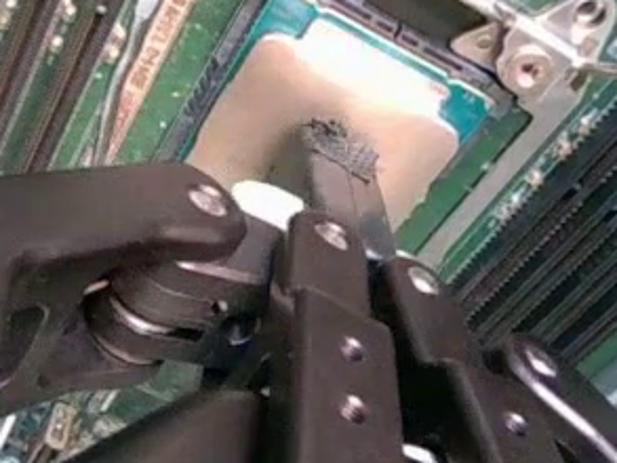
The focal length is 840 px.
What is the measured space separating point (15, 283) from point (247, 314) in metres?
0.04

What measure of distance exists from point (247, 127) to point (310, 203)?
2.5cm

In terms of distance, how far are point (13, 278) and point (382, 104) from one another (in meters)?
0.09

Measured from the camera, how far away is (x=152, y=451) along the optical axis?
0.236ft

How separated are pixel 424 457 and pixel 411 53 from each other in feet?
0.26

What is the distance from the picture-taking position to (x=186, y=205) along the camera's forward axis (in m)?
0.11

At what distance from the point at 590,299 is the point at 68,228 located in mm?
130

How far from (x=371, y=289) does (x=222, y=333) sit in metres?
0.03

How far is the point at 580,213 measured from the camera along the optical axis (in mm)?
172

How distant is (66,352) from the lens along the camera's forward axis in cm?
10.6

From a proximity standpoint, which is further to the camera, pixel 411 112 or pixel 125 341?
pixel 411 112

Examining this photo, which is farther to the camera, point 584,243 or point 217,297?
point 584,243

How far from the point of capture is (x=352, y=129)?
0.503 ft

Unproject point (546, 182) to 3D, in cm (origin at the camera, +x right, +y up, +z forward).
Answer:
(4.7, 1.0, 16.9)

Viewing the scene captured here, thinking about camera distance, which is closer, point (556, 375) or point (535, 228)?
point (556, 375)

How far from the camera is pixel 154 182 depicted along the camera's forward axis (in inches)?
4.27

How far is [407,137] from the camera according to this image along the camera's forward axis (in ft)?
0.51

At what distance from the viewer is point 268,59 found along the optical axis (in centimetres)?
14.5

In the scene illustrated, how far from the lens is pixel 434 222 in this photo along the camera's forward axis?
0.574 feet

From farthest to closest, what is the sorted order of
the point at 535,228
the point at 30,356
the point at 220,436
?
1. the point at 535,228
2. the point at 30,356
3. the point at 220,436

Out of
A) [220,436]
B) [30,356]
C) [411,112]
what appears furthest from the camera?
[411,112]

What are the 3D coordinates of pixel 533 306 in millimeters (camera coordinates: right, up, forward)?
(49, -16, 187)

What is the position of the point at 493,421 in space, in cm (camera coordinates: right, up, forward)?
(2.1, -2.1, 9.5)
